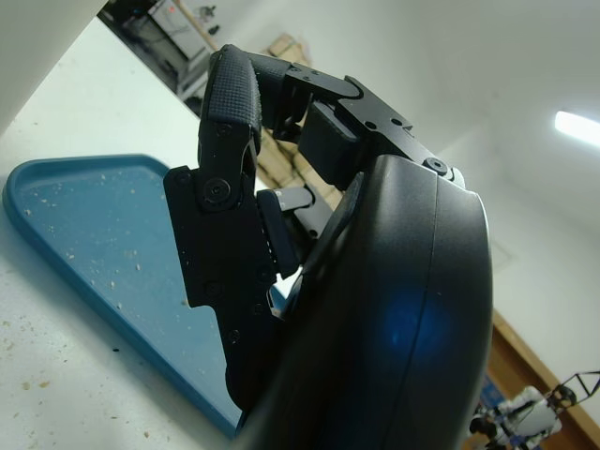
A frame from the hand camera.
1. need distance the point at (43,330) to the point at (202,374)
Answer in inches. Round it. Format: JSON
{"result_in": 3}
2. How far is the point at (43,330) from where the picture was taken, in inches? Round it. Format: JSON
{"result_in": 5}
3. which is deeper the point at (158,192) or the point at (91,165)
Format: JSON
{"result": "point at (158,192)"}
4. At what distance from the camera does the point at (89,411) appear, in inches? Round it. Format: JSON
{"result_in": 4}
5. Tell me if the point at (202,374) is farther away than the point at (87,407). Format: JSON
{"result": true}
